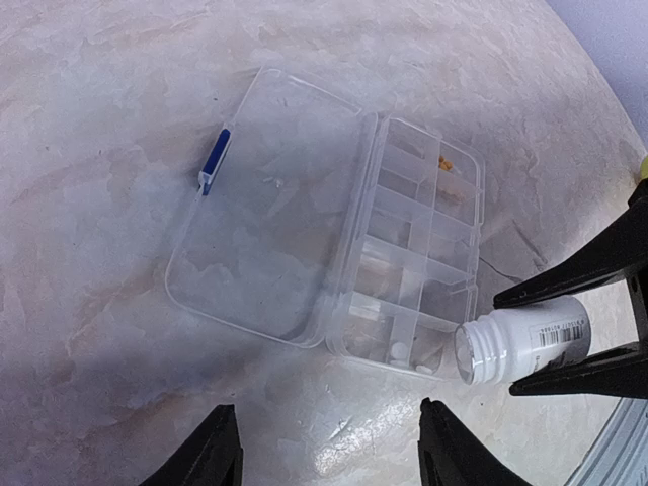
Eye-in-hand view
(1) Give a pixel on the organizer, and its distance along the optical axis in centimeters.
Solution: 425,218, 18.7 cm
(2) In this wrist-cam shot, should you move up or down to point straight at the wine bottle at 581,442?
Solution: wine bottle not found
